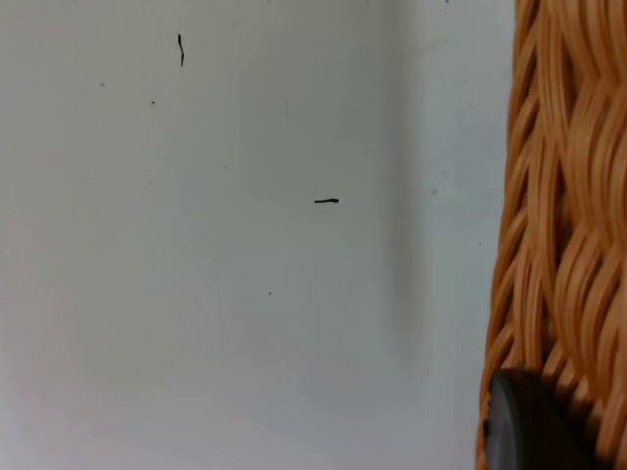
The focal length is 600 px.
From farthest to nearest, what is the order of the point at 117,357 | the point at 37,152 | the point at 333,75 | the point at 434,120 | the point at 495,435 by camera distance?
the point at 434,120, the point at 333,75, the point at 117,357, the point at 37,152, the point at 495,435

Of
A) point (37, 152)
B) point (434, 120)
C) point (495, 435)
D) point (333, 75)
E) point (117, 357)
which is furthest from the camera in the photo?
point (434, 120)

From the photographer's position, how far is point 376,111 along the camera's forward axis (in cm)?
32.3

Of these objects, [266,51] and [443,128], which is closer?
[266,51]

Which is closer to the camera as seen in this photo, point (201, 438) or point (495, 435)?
point (495, 435)

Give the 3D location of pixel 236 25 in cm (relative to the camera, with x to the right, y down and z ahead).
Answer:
(-3.8, -10.3, 28.3)

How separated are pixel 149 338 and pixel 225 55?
13.8cm

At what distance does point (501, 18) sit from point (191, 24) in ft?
0.599

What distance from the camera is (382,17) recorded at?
0.317 meters

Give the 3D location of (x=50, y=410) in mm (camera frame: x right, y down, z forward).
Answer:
(-118, 73, 269)

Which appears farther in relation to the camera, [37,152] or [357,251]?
[357,251]

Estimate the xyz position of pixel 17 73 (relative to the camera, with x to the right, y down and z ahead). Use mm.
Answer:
(-122, -70, 247)

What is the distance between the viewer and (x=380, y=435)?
0.351 metres

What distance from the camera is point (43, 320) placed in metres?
0.263

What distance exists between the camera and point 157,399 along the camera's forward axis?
0.290m

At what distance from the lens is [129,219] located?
0.273m

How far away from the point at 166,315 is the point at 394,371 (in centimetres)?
13.8

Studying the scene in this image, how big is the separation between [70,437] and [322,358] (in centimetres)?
12.9

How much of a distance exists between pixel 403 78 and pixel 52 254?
198 millimetres

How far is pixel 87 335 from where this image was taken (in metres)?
0.272

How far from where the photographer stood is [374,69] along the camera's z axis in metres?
0.319

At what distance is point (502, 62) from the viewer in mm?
355
